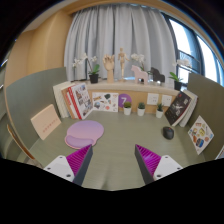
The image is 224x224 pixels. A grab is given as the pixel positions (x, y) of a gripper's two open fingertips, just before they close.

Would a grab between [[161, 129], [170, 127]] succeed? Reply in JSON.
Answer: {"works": false, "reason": "slips"}

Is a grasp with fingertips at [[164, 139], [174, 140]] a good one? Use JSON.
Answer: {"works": false, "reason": "misses"}

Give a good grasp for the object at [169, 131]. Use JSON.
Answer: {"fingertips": [[162, 134], [174, 135]]}

